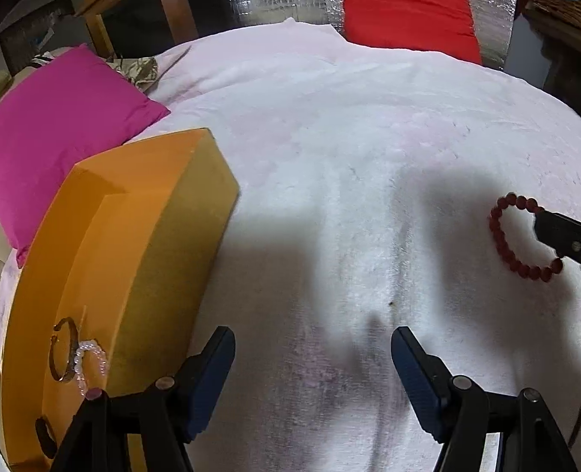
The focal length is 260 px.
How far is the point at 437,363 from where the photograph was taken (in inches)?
2.91

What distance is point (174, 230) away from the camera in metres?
0.134

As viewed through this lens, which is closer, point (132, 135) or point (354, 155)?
point (354, 155)

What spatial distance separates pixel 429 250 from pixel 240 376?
0.461ft

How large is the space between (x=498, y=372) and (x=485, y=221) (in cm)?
11.0

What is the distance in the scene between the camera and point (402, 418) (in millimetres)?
101

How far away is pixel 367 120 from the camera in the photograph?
25.1cm

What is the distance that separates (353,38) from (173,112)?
0.503 meters

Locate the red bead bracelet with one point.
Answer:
(521, 242)

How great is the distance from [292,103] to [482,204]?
0.816ft

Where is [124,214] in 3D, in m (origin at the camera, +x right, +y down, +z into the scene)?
(-0.169, -0.026, 0.228)

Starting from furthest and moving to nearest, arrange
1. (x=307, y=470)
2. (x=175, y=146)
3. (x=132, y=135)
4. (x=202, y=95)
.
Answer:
(x=202, y=95)
(x=132, y=135)
(x=175, y=146)
(x=307, y=470)

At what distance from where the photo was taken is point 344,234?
0.571ft

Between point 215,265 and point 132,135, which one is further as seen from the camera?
point 132,135

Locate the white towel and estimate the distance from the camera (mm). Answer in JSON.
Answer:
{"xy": [354, 148], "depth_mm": 227}

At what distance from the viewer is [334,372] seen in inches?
4.85

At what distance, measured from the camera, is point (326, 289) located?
0.502 ft

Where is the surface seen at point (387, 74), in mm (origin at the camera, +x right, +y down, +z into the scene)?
(147, -263, 340)

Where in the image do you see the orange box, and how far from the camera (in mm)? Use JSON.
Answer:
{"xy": [110, 277], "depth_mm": 188}

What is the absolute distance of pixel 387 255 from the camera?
15.8cm
